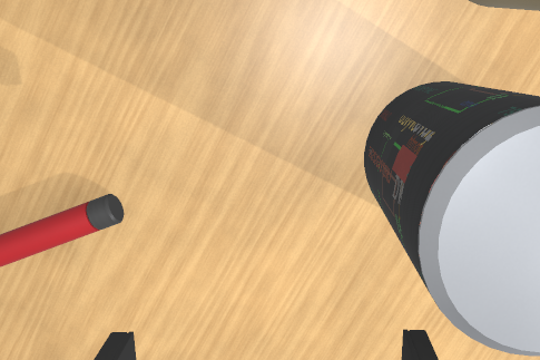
how much to nudge the hand left or right for the marker located at (32,239)
In centimetres, please. -> Left: 11.8cm.
Is the gap between the fingertips and the can located at (520,212) smaller than 20cm? -> Yes.
Is the gap between the fingertips and pixel (222,154) smaller than 4.7cm? -> No.
Left or right: which way must the jaws travel to line up with pixel (242,48)? -> Left.
Tell me the along-axis distance from the gripper's tips to the marker located at (32,239). In centimetres, please. -> Approx. 7.4cm.
